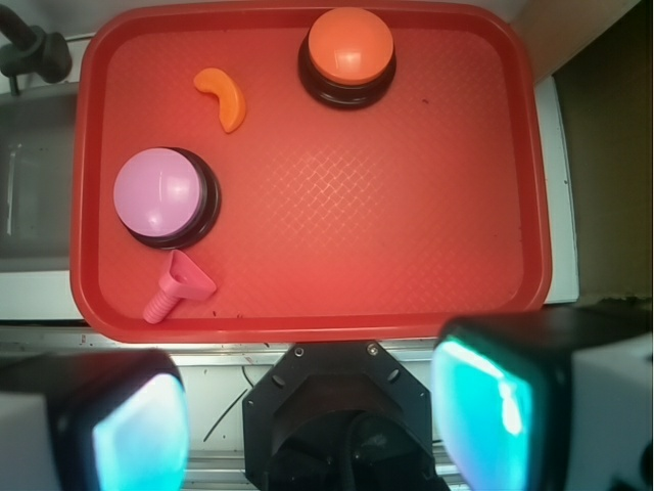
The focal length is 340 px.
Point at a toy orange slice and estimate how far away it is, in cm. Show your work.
Pixel: (224, 98)
Edges: (204, 68), (240, 123)
Span in pixels = sqrt((240 - 204)^2 + (123 - 68)^2) = 66 px
Real span: about 5.8 cm
Depth = focal length * real span / span in pixels = 340 * 5.8 / 66 = 29.9 cm
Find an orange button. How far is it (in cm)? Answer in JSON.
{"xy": [351, 46], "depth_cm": 26.4}
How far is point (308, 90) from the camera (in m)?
0.290
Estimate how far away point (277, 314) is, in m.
0.280
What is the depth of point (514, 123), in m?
0.293
